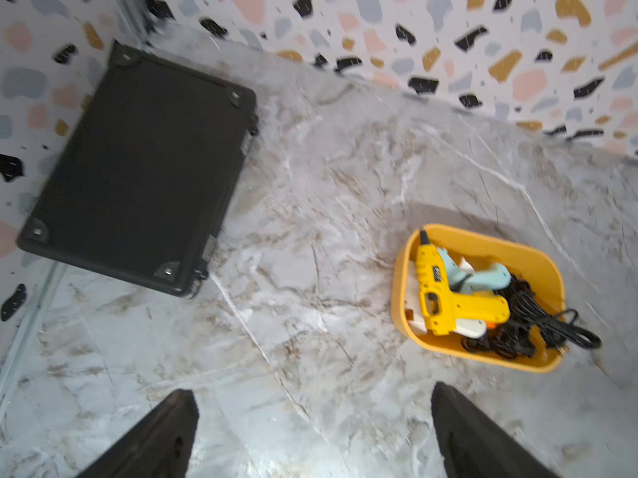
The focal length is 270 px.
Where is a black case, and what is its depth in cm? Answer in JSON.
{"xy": [128, 211], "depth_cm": 33.8}
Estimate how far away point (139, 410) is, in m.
0.349
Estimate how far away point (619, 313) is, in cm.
46.4
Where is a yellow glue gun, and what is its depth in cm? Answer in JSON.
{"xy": [445, 306], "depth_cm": 34.1}
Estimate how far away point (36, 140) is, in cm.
36.6
